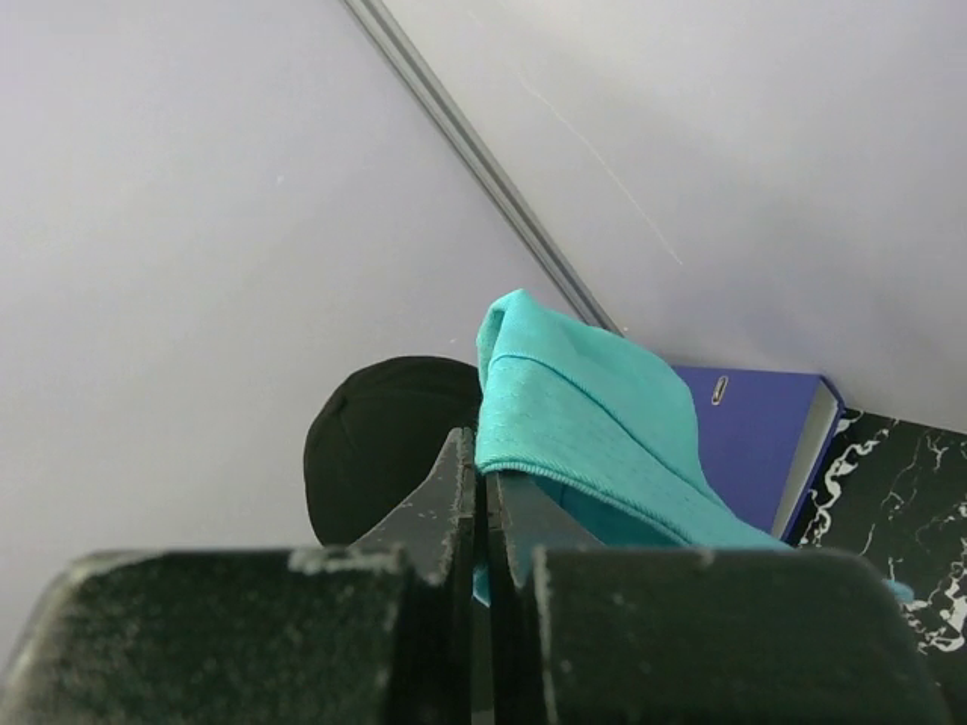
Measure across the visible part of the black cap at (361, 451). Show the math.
Real span ≈ 14.9 cm
Opposite edges: (307, 508), (451, 360)
Span in pixels = √((451 - 307)² + (508 - 360)²) = 206 px
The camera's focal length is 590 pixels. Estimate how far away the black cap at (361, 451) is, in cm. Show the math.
Distance = focal length · real span / span in pixels = 590 · 14.9 / 206 = 42.7 cm
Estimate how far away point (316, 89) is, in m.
0.701
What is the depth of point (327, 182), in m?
0.724
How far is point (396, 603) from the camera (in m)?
0.036
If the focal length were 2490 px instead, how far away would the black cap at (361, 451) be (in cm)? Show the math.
Distance = focal length · real span / span in pixels = 2490 · 14.9 / 206 = 180.1 cm
